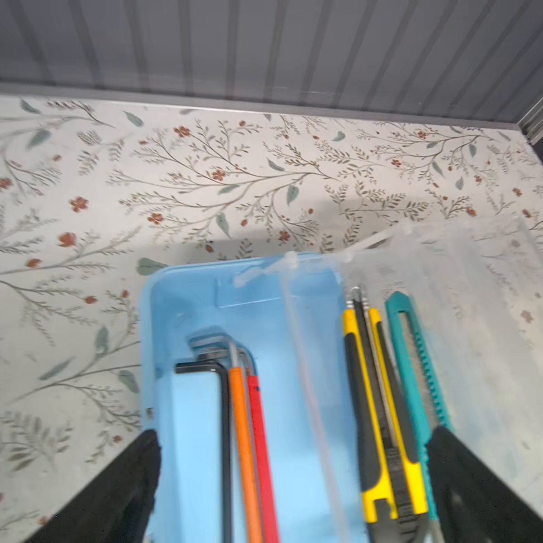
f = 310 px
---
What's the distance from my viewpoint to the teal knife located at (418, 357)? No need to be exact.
23 centimetres.

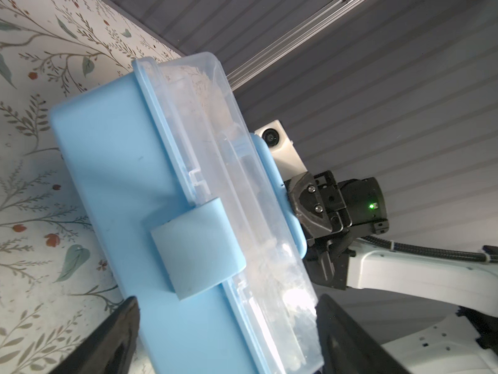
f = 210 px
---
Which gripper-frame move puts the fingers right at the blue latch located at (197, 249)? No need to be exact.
Left by 2 centimetres, up by 0 centimetres, forward by 3 centimetres.

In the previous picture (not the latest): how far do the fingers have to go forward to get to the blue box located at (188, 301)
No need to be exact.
17 centimetres.

